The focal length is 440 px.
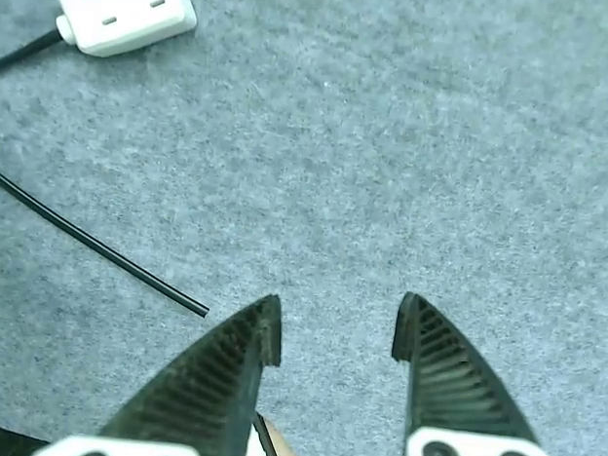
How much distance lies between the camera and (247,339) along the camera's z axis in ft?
0.344

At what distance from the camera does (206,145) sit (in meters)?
0.218

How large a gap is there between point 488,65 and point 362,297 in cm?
13.4

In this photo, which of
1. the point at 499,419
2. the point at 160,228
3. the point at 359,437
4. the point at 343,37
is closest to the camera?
the point at 499,419

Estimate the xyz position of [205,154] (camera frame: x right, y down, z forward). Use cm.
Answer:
(-4.9, -3.6, 21.9)

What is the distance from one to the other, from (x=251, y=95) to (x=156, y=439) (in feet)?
0.548

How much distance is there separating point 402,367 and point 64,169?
213 millimetres

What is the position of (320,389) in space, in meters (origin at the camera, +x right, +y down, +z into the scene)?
(0.010, 0.097, 0.264)

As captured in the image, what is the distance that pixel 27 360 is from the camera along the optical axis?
0.830 ft

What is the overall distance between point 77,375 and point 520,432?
24.9 centimetres

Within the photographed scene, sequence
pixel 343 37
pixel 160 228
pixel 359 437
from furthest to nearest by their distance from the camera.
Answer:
pixel 359 437
pixel 160 228
pixel 343 37

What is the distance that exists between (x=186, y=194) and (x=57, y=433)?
0.552 feet

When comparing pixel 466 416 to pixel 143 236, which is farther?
pixel 143 236

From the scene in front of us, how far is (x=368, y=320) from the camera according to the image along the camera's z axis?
250 millimetres

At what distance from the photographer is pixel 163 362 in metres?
0.256

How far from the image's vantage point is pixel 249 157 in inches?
8.65

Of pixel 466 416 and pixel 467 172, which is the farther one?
pixel 467 172

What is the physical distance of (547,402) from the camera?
0.874 ft

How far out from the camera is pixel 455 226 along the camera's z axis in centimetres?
23.3

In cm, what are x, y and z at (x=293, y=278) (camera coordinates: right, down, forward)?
(-0.6, 2.8, 24.1)

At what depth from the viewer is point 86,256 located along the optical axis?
236 mm

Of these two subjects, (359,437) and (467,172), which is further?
(359,437)

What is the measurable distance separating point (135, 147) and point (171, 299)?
0.083 metres
